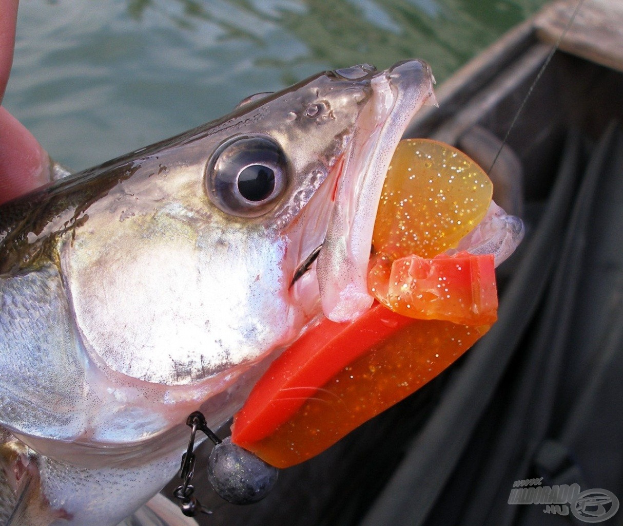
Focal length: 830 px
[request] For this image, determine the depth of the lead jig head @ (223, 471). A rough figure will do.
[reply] 171 mm
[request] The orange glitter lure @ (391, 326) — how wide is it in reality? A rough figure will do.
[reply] 23 mm
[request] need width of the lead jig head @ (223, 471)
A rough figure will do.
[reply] 16 mm
